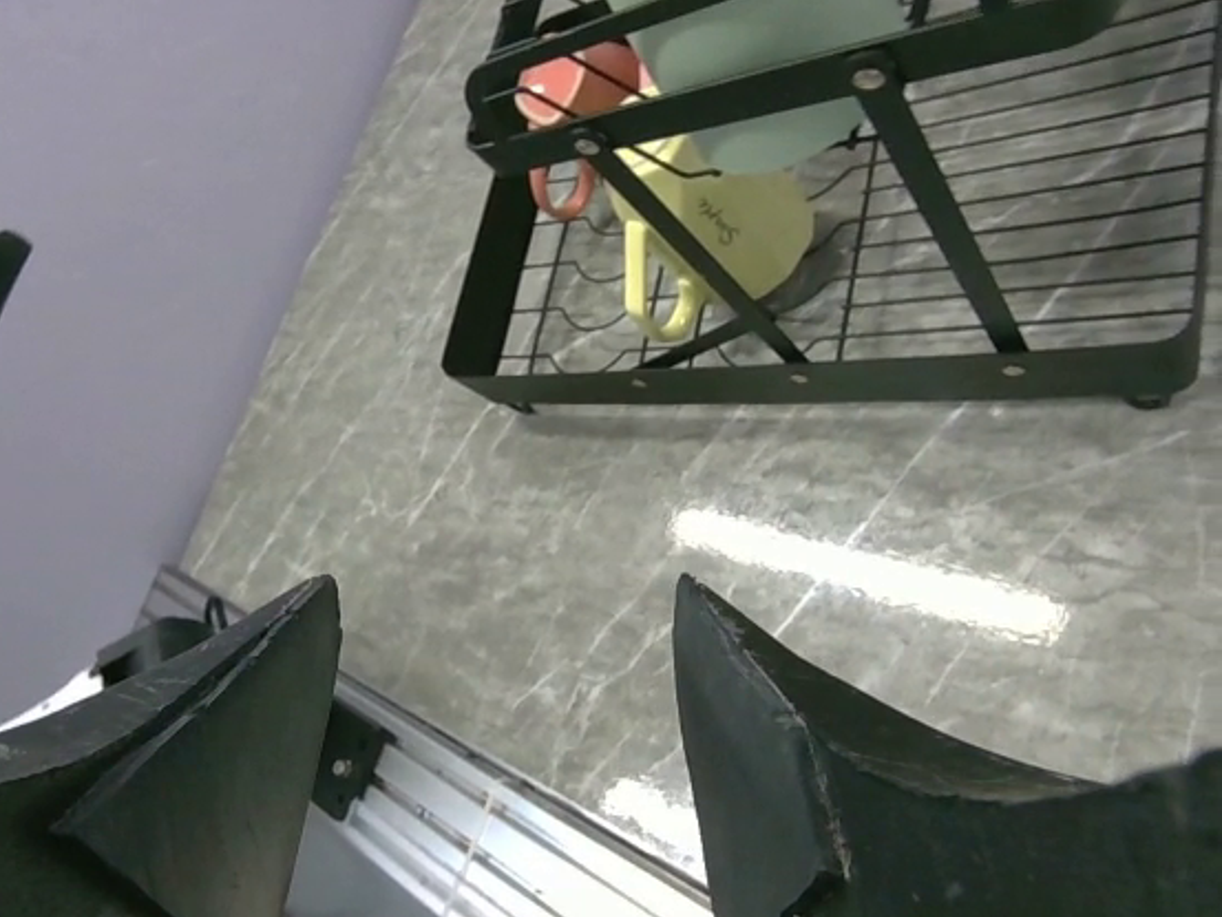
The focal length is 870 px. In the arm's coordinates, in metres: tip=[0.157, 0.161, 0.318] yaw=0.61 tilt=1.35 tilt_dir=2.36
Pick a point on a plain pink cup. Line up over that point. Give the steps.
Plain pink cup: pixel (566, 89)
Going straight down, the gripper lands at: (981, 763)
Offset right in the image ≈ -0.127 m
Offset up in the image ≈ 0.384 m
Image right, in the arm's axes = (cos(yaw), sin(yaw)) = (cos(0.61), sin(0.61)) = (0.820, 0.573)
Image up, in the arm's axes = (-sin(yaw), cos(yaw)) = (-0.573, 0.820)
Move = offset right × image right + offset up × image up = -0.127 × (0.820, 0.573) + 0.384 × (-0.573, 0.820) = (-0.324, 0.242) m
Target = tip + move = (0.157, 0.161) + (-0.324, 0.242) = (-0.167, 0.403) m
Length of the move = √((-0.324)² + 0.242²) = 0.404 m
Already lined up (within 0.02 m)? 0.404 ≥ 0.02, so no
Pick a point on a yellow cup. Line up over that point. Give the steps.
Yellow cup: pixel (752, 222)
Going straight down, the gripper lands at: (981, 763)
Offset right in the image ≈ -0.044 m
Offset up in the image ≈ 0.272 m
Image right, in the arm's axes = (cos(yaw), sin(yaw)) = (cos(0.61), sin(0.61)) = (0.820, 0.573)
Image up, in the arm's axes = (-sin(yaw), cos(yaw)) = (-0.573, 0.820)
Move = offset right × image right + offset up × image up = -0.044 × (0.820, 0.573) + 0.272 × (-0.573, 0.820) = (-0.192, 0.198) m
Target = tip + move = (0.157, 0.161) + (-0.192, 0.198) = (-0.035, 0.359) m
Length of the move = √((-0.192)² + 0.198²) = 0.276 m
Already lined up (within 0.02 m)? 0.276 ≥ 0.02, so no
